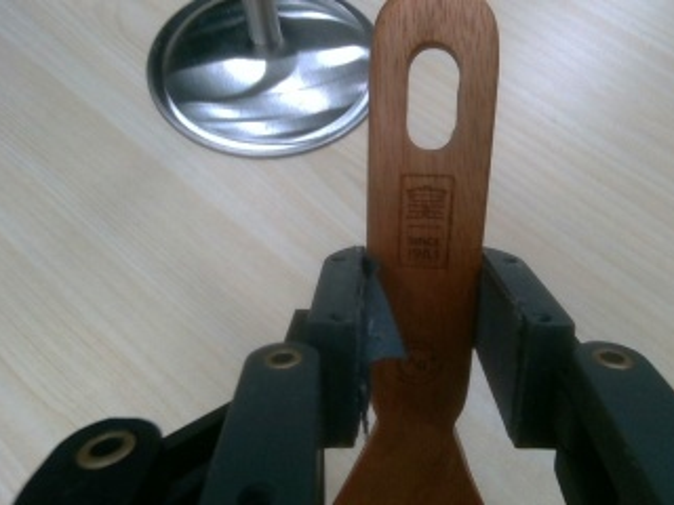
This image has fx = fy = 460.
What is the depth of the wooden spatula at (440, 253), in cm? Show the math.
Actual size ≈ 2.2 cm
Edges: (369, 250), (481, 255)
Size in the image = √((481 - 369)² + (255 - 250)²) = 112 px
Distance = focal length · actual size / size in the image = 460 · 2.2 / 112 = 9.0 cm
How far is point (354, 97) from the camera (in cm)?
28.0
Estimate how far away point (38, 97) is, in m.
0.27
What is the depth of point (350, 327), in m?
0.07
